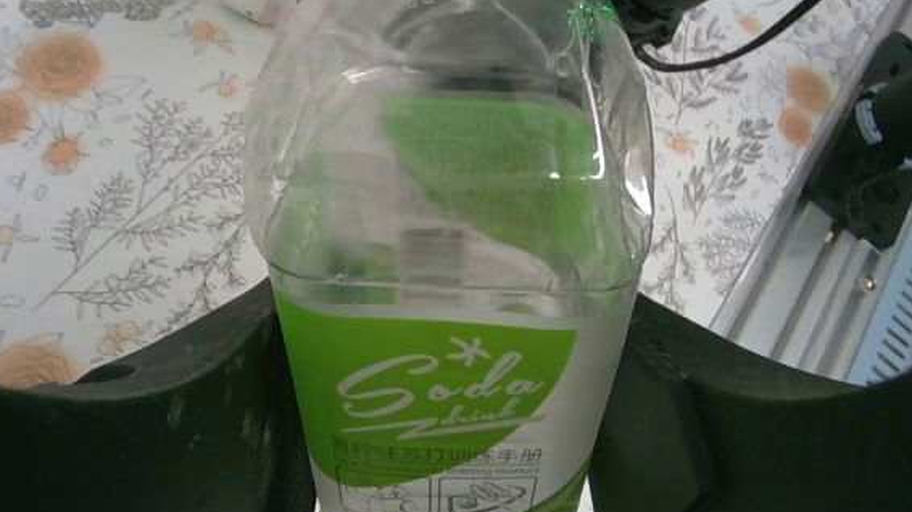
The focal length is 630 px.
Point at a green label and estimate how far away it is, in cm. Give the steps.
Location: (403, 400)
Endpoints: (296, 389), (541, 416)
Apparent size = √((541 - 296)² + (416 - 389)²) = 246 px
Real size ≈ 3.6 cm
Depth = focal length × real size / apparent size = 630 × 3.6 / 246 = 9.2 cm
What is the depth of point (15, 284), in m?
0.300
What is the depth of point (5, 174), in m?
0.318
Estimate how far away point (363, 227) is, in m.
0.078
